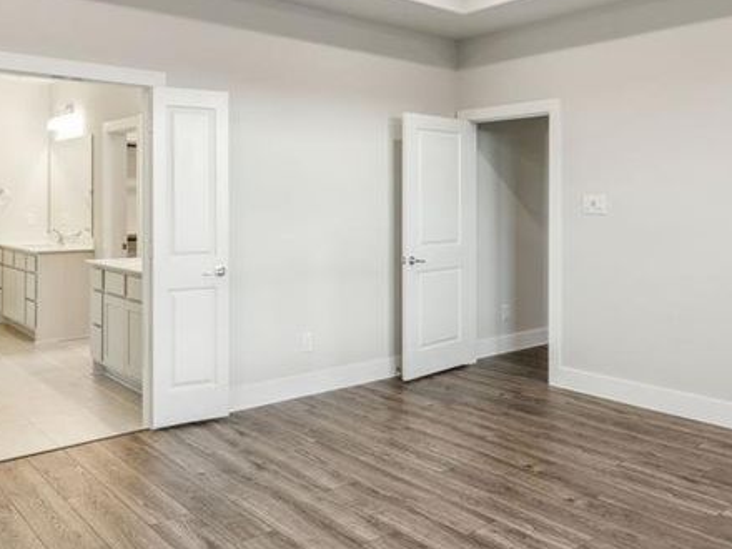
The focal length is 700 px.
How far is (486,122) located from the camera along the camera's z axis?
6.04 m

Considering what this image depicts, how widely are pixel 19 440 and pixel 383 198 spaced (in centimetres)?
304

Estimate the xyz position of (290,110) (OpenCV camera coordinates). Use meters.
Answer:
(-0.55, -1.19, 4.96)

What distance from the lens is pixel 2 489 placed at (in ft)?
11.5

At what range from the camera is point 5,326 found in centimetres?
777

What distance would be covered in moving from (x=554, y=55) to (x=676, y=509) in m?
3.42

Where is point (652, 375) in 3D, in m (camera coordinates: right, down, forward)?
(1.97, 0.67, 4.89)

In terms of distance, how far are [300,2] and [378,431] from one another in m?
3.00

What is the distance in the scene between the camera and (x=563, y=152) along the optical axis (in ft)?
17.3

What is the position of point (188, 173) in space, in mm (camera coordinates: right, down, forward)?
(-1122, -647, 4379)

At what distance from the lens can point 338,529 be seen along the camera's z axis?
3.10 meters

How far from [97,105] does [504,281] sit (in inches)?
182

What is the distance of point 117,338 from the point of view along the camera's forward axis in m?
5.33

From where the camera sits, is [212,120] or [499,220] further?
[499,220]

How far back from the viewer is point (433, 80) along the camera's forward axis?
19.4 feet

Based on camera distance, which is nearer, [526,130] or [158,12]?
[158,12]

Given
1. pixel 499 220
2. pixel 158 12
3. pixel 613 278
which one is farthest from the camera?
pixel 499 220

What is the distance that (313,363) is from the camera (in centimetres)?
526

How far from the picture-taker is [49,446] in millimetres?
4101

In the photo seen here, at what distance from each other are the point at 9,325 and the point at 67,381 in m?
2.77

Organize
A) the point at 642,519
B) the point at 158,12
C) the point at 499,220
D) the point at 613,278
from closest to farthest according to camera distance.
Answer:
the point at 642,519, the point at 158,12, the point at 613,278, the point at 499,220

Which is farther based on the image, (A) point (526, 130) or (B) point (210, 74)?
(A) point (526, 130)

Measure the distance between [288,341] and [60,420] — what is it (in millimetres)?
1556
